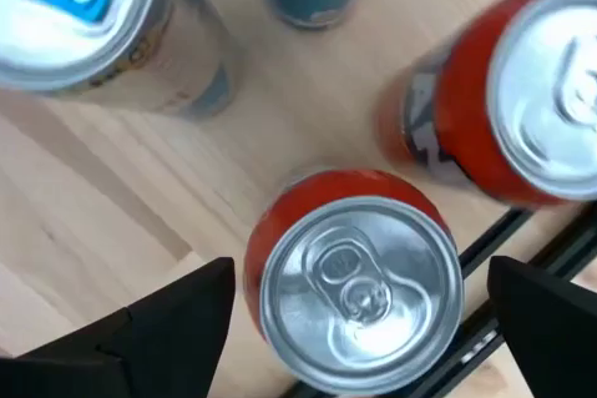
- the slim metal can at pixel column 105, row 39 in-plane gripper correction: 2in left, 2in up
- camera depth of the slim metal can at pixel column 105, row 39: 3in
